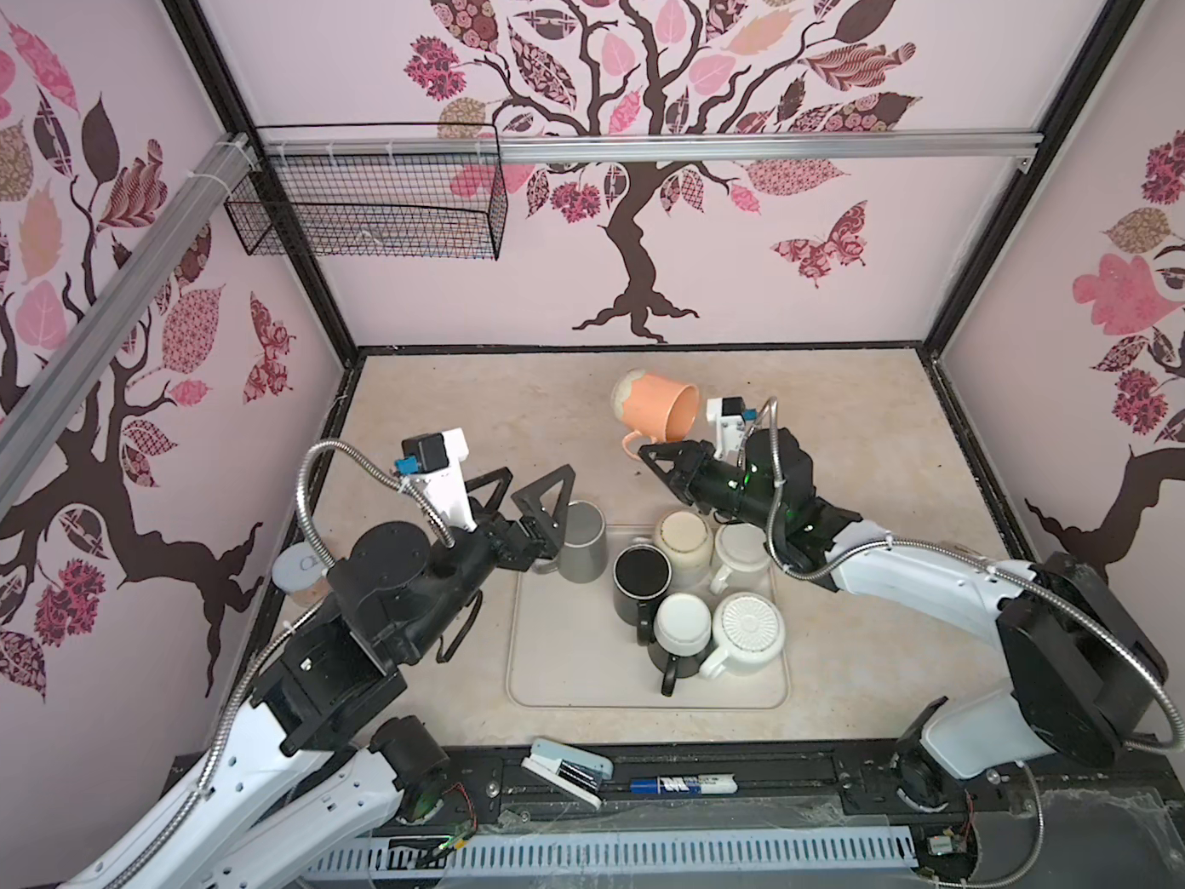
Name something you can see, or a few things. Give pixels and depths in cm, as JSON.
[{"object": "white ribbed mug", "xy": [749, 627], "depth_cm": 79.8}, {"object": "black and white mug", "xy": [683, 627], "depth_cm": 78.7}, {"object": "black wire basket", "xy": [349, 193], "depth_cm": 97.4}, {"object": "cream mug", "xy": [687, 535], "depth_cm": 87.5}]
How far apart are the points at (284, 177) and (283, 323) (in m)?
0.23
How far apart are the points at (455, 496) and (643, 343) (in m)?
0.79
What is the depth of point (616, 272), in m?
1.15
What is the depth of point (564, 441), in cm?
110.3
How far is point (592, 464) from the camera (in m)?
1.07
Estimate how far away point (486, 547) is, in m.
0.55
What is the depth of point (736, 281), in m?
1.19
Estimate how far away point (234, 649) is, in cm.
89.9
